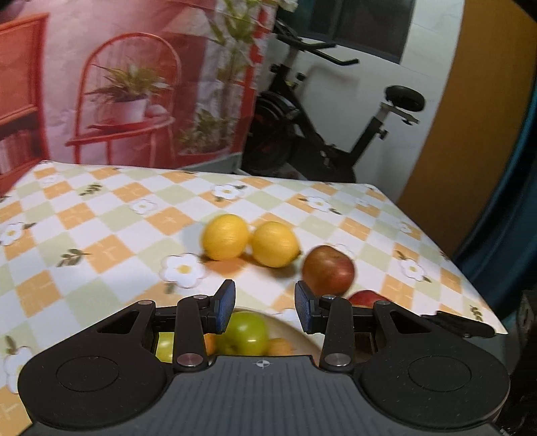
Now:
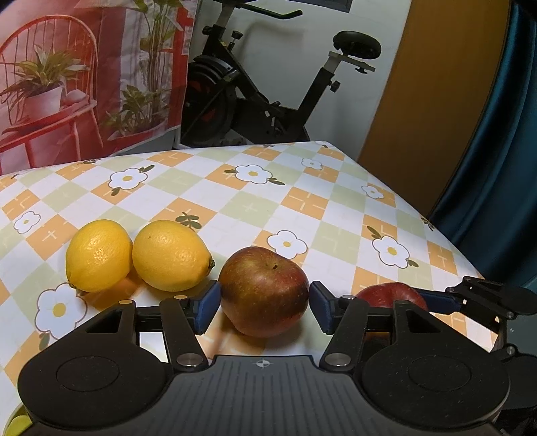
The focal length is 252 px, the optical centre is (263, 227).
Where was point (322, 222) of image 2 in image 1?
[366, 243]
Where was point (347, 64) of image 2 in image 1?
[395, 115]
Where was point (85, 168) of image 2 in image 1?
[188, 177]
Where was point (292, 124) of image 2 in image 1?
[342, 165]
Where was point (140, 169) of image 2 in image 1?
[235, 187]
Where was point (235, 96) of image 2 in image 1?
[294, 133]
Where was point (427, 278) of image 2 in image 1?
[436, 291]
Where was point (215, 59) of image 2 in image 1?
[279, 96]
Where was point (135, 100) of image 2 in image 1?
[206, 124]
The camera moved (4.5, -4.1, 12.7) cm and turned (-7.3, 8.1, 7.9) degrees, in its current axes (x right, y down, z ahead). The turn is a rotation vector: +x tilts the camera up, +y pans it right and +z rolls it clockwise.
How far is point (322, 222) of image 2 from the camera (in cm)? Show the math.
In image 1: (366, 243)
Lens distortion: too large to triangulate
Depth by eye ≈ 30.8 cm
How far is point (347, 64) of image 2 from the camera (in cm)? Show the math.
In image 1: (395, 115)
Lens distortion: too large to triangulate
Depth by eye ≈ 103.6 cm
